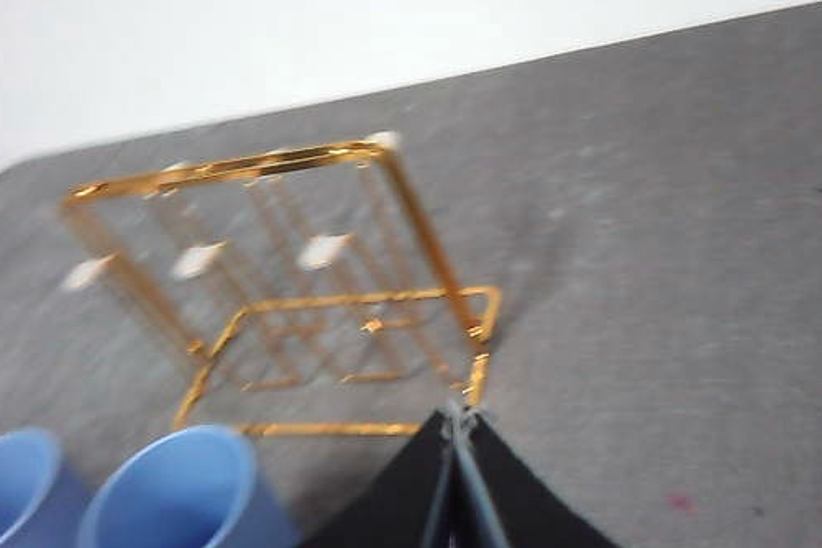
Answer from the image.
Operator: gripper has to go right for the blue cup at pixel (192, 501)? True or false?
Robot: False
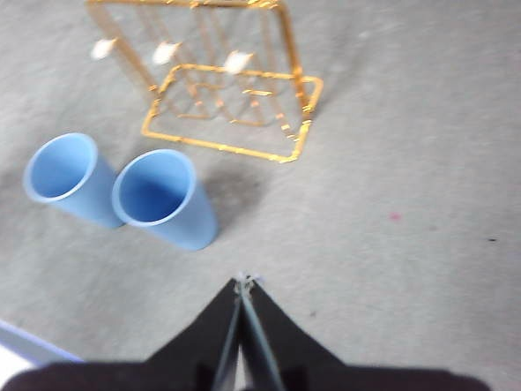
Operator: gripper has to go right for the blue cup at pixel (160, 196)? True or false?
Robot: False
